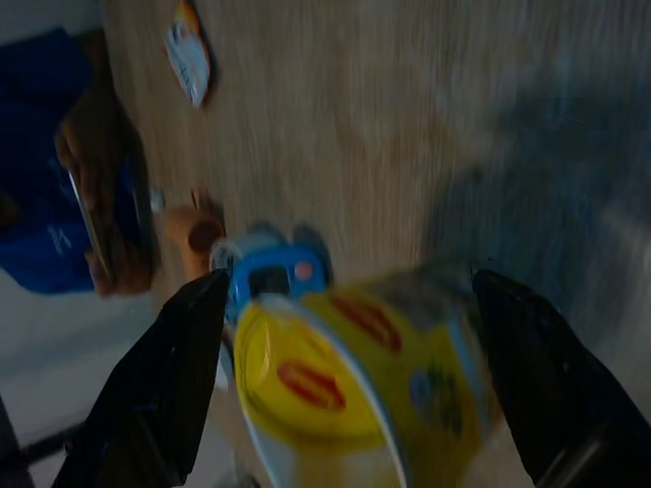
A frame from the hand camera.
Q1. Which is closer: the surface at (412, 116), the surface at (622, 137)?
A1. surface at (622, 137)

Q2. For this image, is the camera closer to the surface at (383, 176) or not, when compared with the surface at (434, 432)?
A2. nope

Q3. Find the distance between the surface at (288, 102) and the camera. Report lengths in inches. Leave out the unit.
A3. 9.5

